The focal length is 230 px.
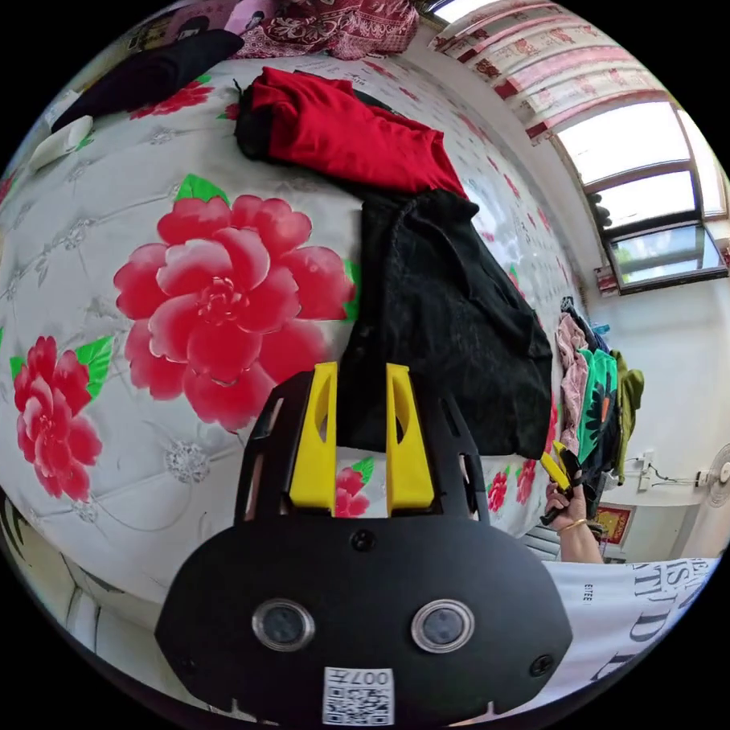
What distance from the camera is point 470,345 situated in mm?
295

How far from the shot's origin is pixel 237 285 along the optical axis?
165 millimetres

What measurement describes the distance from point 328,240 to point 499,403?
13.65 inches

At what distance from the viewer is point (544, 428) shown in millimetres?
435

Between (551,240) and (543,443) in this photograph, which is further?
(551,240)

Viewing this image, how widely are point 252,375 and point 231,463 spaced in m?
0.073

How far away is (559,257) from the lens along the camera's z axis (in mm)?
1114

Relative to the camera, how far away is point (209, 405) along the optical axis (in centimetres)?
14.8

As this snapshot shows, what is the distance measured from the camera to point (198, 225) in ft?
0.477

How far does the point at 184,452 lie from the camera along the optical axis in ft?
0.436

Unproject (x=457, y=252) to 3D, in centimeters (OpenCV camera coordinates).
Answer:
(12.5, -15.3, 27.1)

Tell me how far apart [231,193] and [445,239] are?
0.848 ft

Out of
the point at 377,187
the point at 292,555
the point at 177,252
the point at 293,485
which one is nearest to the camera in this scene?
the point at 292,555

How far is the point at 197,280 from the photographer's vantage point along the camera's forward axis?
14.7 cm

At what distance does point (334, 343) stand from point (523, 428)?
431mm

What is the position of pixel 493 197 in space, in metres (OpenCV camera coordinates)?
(0.404, -0.530, 0.528)

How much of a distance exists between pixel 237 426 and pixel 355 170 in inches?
11.27

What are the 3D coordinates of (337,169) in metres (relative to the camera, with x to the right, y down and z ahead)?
(-0.031, -0.211, 0.189)

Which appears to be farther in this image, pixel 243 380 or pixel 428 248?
pixel 428 248

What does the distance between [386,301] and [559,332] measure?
879 millimetres

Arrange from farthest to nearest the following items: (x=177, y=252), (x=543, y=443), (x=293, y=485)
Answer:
(x=543, y=443)
(x=177, y=252)
(x=293, y=485)

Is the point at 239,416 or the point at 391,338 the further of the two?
the point at 391,338

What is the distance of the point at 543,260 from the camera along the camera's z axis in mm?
734
